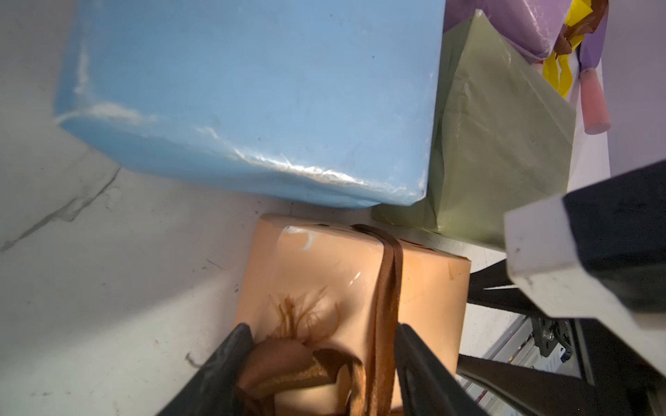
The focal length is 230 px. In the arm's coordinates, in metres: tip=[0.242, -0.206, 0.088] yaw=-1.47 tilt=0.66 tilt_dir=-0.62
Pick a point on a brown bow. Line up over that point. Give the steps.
Brown bow: at (285, 359)
Going straight down, the gripper lands at: (328, 337)
Error right in the image: about -0.021 m
Error up in the image: about 0.003 m
Image right, in the arm's axes = (cos(yaw), sin(yaw)) = (cos(-1.47), sin(-1.47)) = (0.101, -0.995)
Image up, in the arm's axes = (-sin(yaw), cos(yaw)) = (0.995, 0.101)
Move = error right * image right + error up * image up = -0.021 * (0.101, -0.995) + 0.003 * (0.995, 0.101) = (0.001, 0.021) m
Goal = tip + move = (0.242, -0.206) + (0.001, 0.021) = (0.243, -0.185) m
Distance to move = sqrt(0.001^2 + 0.021^2) = 0.021 m
Lined up to begin with (within 0.02 m)? 0.021 >= 0.02, so no
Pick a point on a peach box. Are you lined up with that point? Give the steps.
Peach box: at (325, 259)
Going straight down, the gripper lands at: (328, 337)
Error right in the image: about -0.003 m
Error up in the image: about 0.030 m
Image right, in the arm's axes = (cos(yaw), sin(yaw)) = (cos(-1.47), sin(-1.47)) = (0.101, -0.995)
Image up, in the arm's axes = (-sin(yaw), cos(yaw)) = (0.995, 0.101)
Move = error right * image right + error up * image up = -0.003 * (0.101, -0.995) + 0.030 * (0.995, 0.101) = (0.030, 0.006) m
Goal = tip + move = (0.242, -0.206) + (0.030, 0.006) = (0.272, -0.200) m
Distance to move = sqrt(0.030^2 + 0.006^2) = 0.031 m
Lined up (within 0.02 m)? 0.031 >= 0.02, so no
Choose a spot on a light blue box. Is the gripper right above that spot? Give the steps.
Light blue box: at (252, 91)
Going straight down, the gripper lands at: (328, 337)
Error right in the image: about -0.031 m
Error up in the image: about 0.084 m
Image right, in the arm's axes = (cos(yaw), sin(yaw)) = (cos(-1.47), sin(-1.47)) = (0.101, -0.995)
Image up, in the arm's axes = (-sin(yaw), cos(yaw)) = (0.995, 0.101)
Move = error right * image right + error up * image up = -0.031 * (0.101, -0.995) + 0.084 * (0.995, 0.101) = (0.080, 0.039) m
Goal = tip + move = (0.242, -0.206) + (0.080, 0.039) = (0.322, -0.167) m
Distance to move = sqrt(0.080^2 + 0.039^2) = 0.089 m
Lined up (within 0.02 m)? 0.089 >= 0.02, so no
